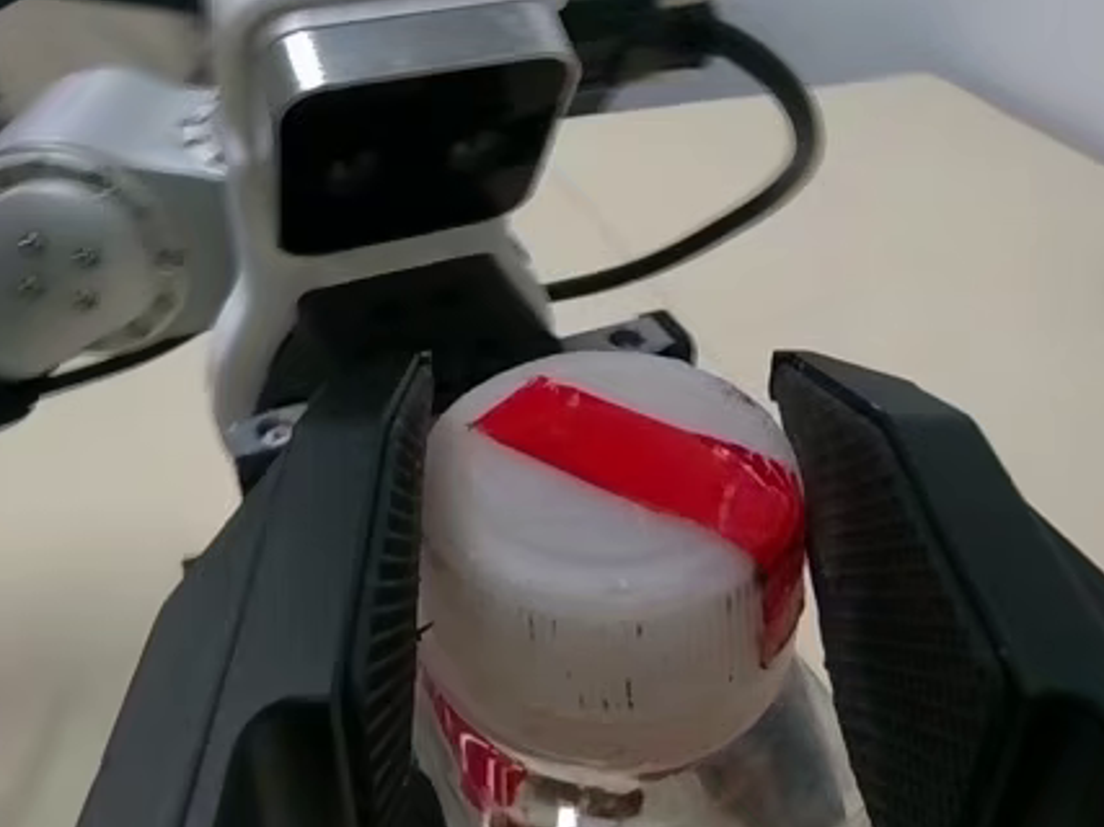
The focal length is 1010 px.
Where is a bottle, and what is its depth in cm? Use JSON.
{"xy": [632, 743], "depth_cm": 8.5}
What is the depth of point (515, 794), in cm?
10.0
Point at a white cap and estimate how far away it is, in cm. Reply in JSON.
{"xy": [608, 613], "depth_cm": 7.9}
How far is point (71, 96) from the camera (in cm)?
22.6
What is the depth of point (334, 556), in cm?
6.7
